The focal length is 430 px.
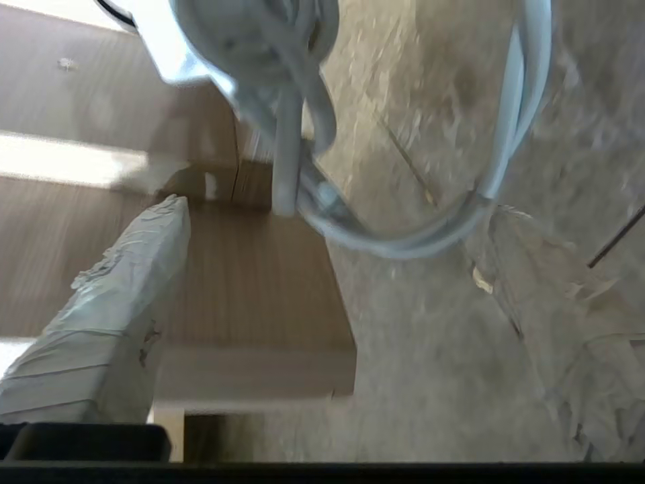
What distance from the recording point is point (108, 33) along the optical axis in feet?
0.79

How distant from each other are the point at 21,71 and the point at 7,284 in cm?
11.1

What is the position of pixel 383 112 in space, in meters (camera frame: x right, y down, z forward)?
(0.048, -0.100, 0.338)

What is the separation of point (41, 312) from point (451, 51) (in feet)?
0.83

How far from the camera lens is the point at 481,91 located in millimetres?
238

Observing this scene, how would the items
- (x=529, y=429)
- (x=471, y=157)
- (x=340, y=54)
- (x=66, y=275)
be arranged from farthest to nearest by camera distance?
(x=340, y=54) > (x=471, y=157) > (x=529, y=429) > (x=66, y=275)

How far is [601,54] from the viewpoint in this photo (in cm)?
17.3

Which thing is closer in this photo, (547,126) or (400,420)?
(547,126)

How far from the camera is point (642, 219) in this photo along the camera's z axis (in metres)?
0.15

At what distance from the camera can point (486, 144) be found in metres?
0.23

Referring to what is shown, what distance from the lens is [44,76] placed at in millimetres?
193

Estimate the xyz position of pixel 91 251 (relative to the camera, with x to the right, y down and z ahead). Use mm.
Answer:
(-85, 3, 156)

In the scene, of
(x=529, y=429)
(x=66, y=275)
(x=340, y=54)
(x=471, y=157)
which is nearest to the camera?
(x=66, y=275)

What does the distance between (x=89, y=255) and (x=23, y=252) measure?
0.02 meters

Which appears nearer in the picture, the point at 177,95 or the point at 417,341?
the point at 177,95

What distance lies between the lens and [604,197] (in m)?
0.17

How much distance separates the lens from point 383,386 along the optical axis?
30.0 cm

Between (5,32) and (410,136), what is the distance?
0.24m

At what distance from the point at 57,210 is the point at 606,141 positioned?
0.21 metres

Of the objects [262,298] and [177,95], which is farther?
[177,95]

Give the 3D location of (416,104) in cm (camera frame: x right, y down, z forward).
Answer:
(6.4, -9.4, 29.7)

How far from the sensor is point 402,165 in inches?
12.04

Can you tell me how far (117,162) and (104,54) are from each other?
0.09 meters
